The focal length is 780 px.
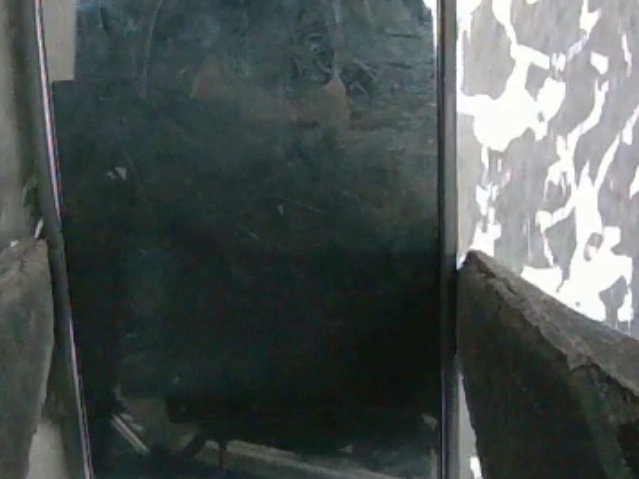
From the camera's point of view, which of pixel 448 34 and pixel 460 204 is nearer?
pixel 448 34

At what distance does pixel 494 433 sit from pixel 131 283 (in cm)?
6.6

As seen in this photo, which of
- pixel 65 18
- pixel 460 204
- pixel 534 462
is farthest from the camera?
pixel 460 204

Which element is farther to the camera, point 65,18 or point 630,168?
point 630,168

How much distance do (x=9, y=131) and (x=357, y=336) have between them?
0.07 metres

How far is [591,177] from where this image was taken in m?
0.19

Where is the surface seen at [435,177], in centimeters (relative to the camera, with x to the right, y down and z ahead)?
(2.1, -1.1, 14.0)

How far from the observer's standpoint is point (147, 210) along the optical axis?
0.14 metres

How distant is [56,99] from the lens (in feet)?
0.42

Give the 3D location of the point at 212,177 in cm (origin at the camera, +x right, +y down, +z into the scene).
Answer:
(-1.9, -1.1, 13.6)

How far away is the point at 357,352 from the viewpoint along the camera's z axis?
147mm

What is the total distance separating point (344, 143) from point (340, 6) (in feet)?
0.08

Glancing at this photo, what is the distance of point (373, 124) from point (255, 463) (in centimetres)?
6.9

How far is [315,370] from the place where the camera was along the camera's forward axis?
147mm

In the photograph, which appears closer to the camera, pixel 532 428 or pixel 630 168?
pixel 532 428

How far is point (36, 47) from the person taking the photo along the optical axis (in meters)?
0.13

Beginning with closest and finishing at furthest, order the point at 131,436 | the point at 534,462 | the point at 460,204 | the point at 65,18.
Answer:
the point at 534,462 → the point at 65,18 → the point at 131,436 → the point at 460,204

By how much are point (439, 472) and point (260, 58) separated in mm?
87

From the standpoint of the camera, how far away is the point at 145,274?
0.456 feet

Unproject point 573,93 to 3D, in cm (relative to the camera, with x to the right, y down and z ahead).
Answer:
(6.0, -3.5, 18.4)

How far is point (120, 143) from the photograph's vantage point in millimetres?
132

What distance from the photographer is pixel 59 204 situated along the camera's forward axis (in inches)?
5.30

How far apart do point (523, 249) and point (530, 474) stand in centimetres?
9.2
